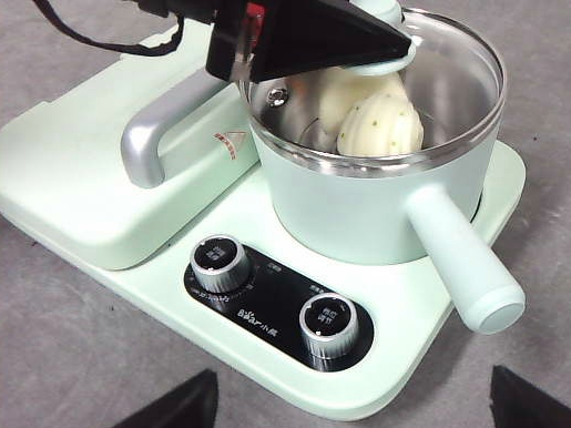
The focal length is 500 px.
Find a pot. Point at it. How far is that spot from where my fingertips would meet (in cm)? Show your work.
Where the fingertips would meet: pixel (357, 384), depth ≈ 12.3 cm
Pot: pixel (393, 210), depth ≈ 28.5 cm
Forward = object depth − fingertip depth = 28.5 − 12.3 = 16.2 cm
Right of the fingertips ≈ 2.1 cm
Down from the fingertips ≈ -6.1 cm
Straight-line distance = √(forward² + right² + down²) = √(16.2² + 2.1² + (-6.1)²) = 17.4 cm
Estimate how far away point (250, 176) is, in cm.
38.3
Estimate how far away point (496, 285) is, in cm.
23.4
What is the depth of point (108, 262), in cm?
32.2
